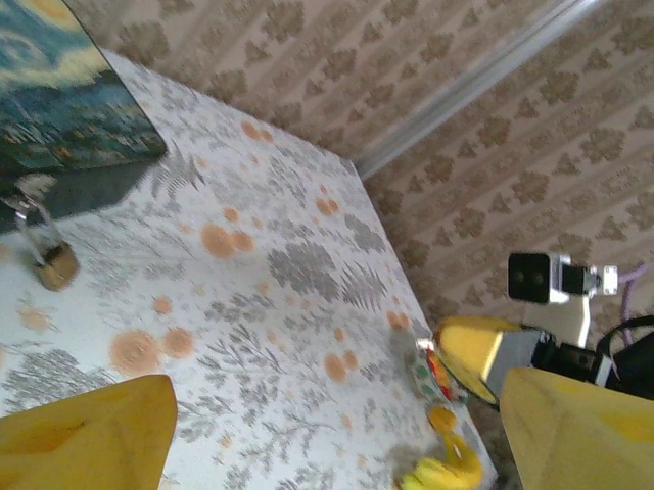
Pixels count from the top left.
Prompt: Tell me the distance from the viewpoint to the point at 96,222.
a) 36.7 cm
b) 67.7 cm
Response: a) 36.7 cm

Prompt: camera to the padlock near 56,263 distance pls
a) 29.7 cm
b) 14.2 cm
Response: a) 29.7 cm

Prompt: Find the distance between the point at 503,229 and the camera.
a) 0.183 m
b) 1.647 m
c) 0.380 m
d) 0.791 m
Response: d) 0.791 m

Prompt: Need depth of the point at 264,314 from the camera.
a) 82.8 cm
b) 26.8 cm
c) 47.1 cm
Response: c) 47.1 cm

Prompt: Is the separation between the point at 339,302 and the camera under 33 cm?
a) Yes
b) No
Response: b) No

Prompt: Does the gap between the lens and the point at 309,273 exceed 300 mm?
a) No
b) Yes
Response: b) Yes

